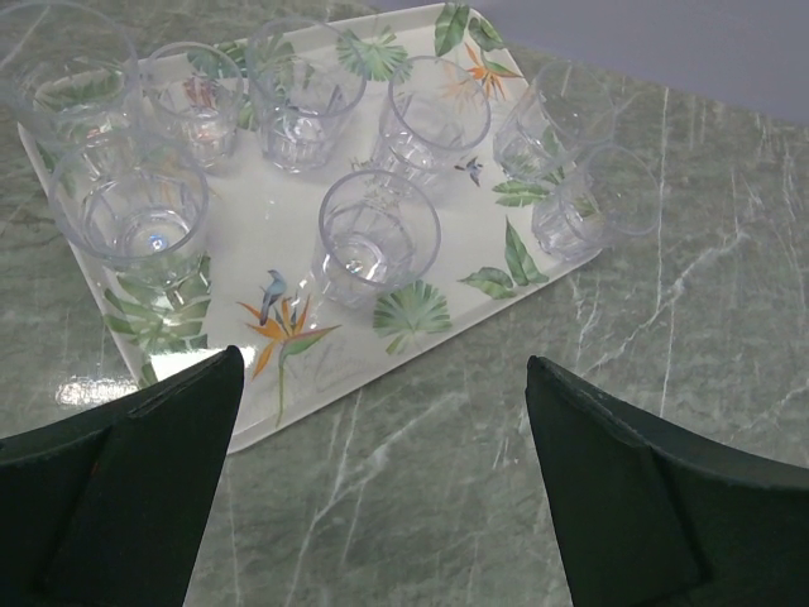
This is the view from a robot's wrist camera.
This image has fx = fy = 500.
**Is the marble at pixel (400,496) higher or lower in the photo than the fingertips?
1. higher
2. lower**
2.

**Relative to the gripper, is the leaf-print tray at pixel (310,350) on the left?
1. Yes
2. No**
1.

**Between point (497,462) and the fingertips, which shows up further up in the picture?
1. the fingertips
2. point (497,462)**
1.

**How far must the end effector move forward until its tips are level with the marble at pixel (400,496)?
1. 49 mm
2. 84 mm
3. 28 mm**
1.

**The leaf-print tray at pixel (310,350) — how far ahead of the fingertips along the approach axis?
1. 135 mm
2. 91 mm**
1.

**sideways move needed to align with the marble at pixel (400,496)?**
Right: 3 mm.

